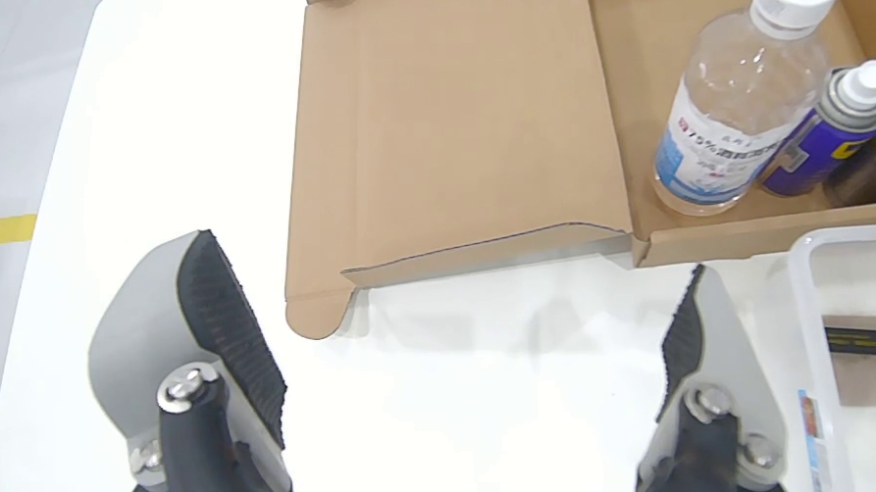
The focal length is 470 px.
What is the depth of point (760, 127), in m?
0.23
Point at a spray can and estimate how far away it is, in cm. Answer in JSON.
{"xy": [854, 105], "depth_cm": 24.6}
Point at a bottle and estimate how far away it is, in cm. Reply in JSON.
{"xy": [758, 65], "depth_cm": 21.2}
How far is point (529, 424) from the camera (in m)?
0.33
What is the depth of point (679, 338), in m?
0.11
